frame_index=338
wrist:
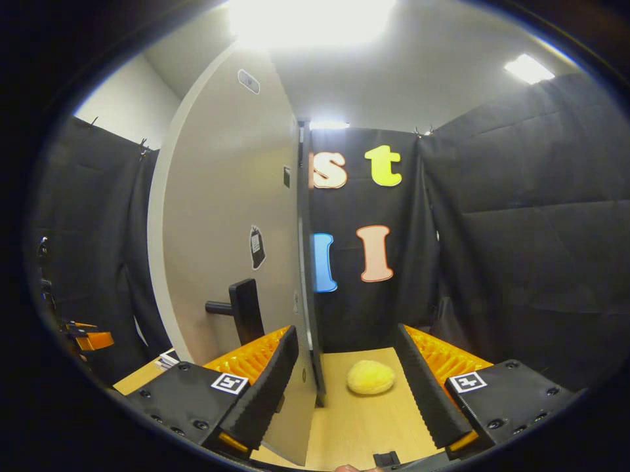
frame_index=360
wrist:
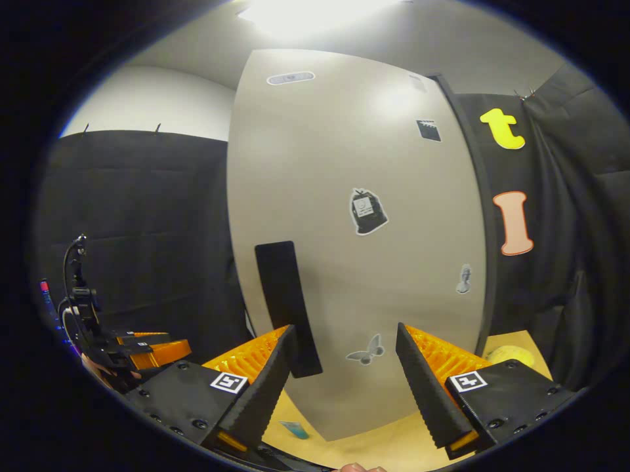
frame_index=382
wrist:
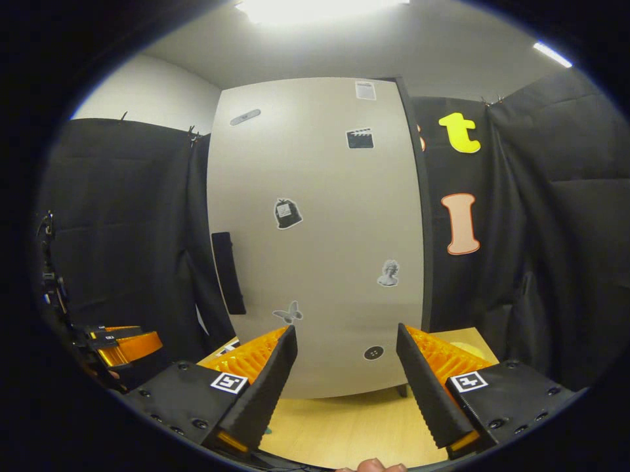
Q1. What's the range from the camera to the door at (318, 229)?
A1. 12.8 inches

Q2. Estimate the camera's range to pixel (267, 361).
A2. 3.7 inches

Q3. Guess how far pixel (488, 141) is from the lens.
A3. 26.0 inches

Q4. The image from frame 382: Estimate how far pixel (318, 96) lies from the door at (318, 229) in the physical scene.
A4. 10.9 inches

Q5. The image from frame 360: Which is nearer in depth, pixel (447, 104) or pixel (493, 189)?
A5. pixel (447, 104)

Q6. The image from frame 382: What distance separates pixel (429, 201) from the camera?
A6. 12.2 inches

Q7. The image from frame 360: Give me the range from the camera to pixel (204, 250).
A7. 46.2 inches

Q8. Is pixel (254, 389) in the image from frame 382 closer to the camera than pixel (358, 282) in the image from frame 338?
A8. yes

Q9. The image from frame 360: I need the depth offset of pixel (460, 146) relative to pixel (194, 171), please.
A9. -36.6 inches

